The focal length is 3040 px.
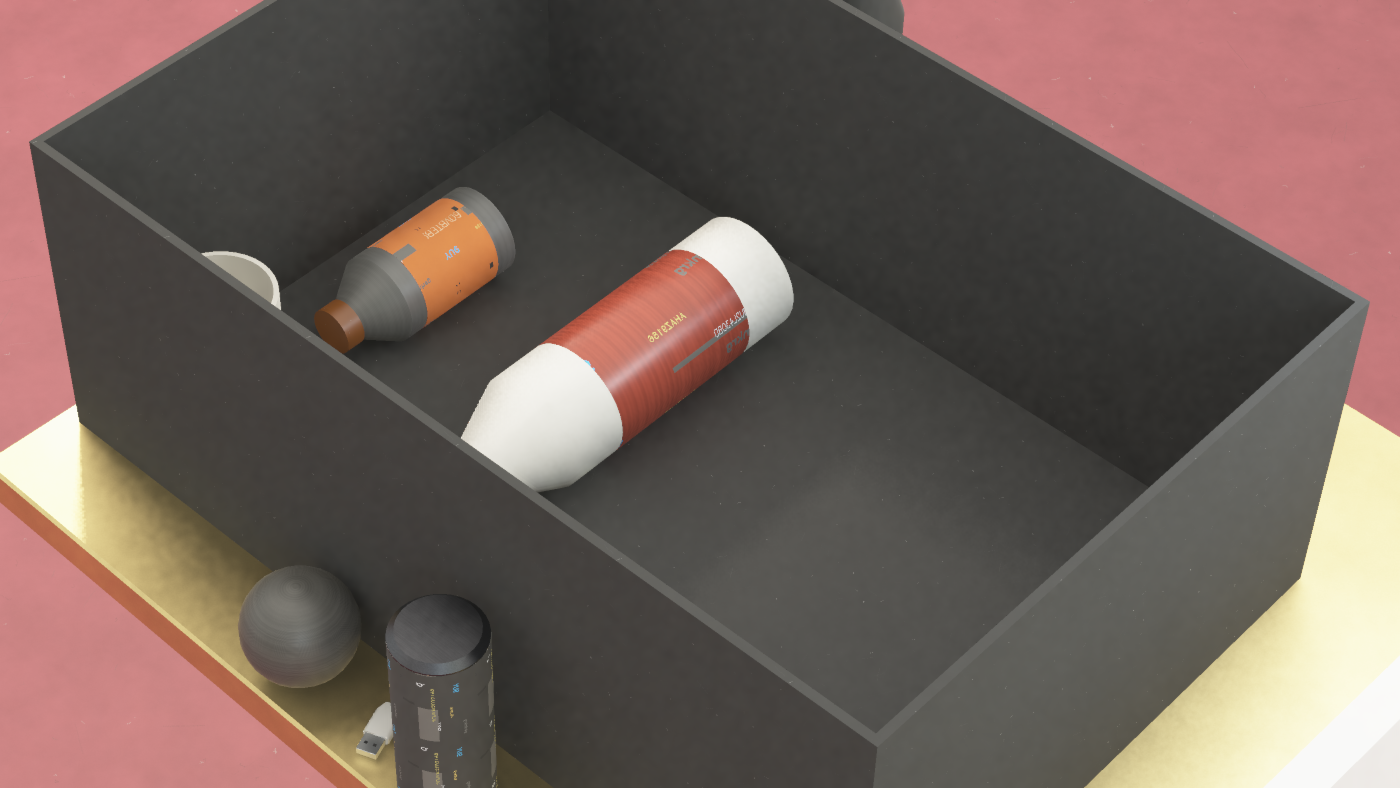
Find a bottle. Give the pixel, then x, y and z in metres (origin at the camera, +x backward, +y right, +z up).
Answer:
(632, 356), at (-1.749, -0.039, 0.022)

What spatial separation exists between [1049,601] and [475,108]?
648mm

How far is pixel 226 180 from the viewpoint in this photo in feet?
5.852

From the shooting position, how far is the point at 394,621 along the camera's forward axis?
5.012 feet

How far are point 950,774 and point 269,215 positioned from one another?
606mm

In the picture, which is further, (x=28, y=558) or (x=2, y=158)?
(x=2, y=158)

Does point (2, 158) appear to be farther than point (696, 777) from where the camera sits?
Yes

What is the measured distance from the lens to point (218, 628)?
169.5cm

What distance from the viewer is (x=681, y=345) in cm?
176.8

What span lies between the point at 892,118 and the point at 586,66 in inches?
10.51

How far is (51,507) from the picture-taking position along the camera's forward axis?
175.5 centimetres

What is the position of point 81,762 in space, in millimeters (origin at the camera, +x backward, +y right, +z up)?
(-2408, -491, -292)

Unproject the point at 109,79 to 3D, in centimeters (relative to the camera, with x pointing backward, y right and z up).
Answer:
(-299.2, -58.2, 31.0)

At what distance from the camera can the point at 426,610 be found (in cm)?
153.3

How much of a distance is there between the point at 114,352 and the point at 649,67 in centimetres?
39.7

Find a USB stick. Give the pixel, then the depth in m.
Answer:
(376,732), 1.637 m

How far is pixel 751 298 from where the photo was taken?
1.801 m

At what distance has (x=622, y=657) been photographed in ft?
4.896

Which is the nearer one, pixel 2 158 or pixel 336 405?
pixel 336 405
